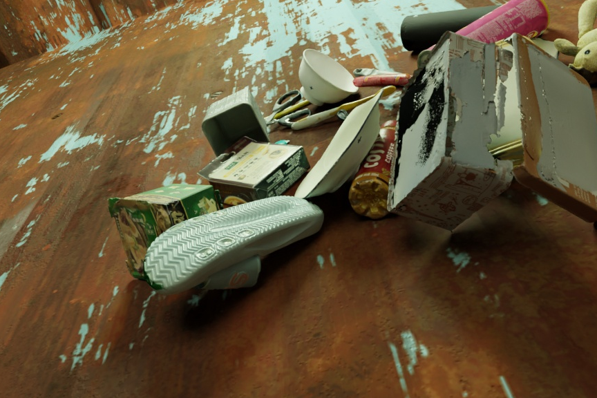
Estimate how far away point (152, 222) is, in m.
0.788
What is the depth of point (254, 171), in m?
0.922
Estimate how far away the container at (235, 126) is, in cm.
106.8
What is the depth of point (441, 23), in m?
1.116
